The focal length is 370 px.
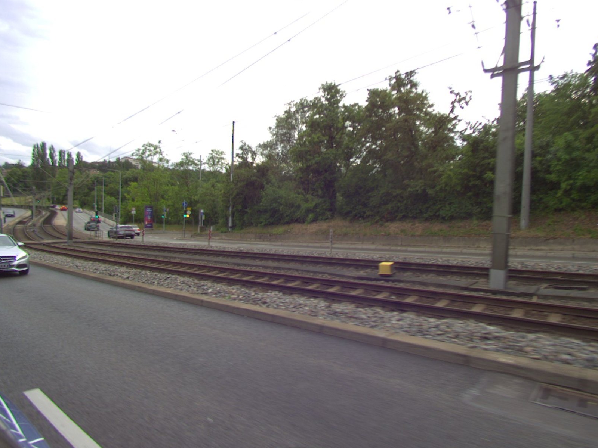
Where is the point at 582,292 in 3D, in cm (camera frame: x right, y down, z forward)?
(565, 133, 739)

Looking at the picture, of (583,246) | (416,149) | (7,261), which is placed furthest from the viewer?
(416,149)

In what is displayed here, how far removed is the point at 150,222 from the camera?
210 feet

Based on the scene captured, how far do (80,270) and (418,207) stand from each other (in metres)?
19.2

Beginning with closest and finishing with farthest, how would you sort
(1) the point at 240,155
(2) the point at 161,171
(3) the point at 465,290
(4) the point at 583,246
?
1. (3) the point at 465,290
2. (4) the point at 583,246
3. (1) the point at 240,155
4. (2) the point at 161,171

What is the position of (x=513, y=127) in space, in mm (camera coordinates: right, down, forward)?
(4438, -1932, 7669)

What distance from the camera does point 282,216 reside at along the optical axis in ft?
112

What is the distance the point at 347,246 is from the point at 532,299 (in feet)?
59.1

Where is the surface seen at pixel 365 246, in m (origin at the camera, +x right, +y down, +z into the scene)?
(4.39, 1.44, 24.67)

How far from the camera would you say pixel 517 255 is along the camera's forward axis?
17.3 meters

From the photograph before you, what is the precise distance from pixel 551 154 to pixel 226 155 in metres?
56.4

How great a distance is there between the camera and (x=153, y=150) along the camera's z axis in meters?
69.8

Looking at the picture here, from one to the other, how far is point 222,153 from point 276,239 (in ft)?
133

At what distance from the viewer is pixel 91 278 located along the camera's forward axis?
11.5 metres

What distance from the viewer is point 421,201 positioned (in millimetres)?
24338

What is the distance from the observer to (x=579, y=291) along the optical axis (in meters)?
7.49

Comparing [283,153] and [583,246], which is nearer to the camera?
[583,246]

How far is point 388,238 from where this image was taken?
24223mm

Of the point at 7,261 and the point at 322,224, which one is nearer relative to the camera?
the point at 7,261

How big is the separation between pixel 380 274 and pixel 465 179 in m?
14.7

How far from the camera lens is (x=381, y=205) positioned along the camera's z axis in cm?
2659

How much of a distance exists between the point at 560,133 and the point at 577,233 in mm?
13292

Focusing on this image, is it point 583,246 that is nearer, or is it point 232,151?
point 583,246
